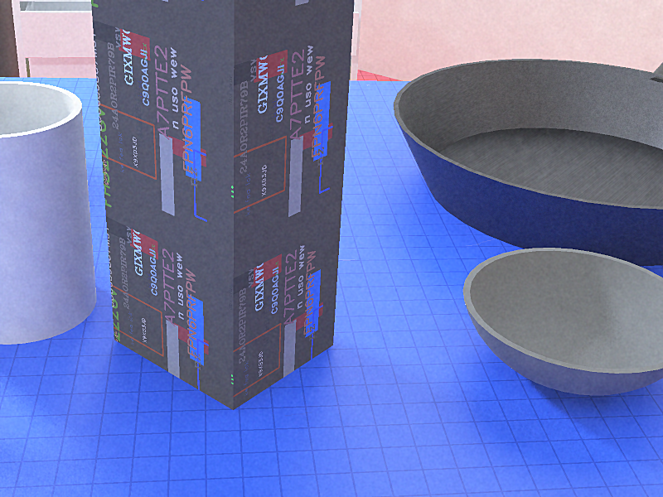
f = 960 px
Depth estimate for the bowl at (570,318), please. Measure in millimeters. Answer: Around 447mm
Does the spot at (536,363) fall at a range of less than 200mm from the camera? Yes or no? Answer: No
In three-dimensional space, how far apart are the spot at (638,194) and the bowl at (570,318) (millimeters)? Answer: Around 164mm
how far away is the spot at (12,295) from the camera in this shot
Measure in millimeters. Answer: Around 404mm
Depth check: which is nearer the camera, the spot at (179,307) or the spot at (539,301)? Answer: The spot at (179,307)
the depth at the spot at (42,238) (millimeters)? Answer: Around 398mm
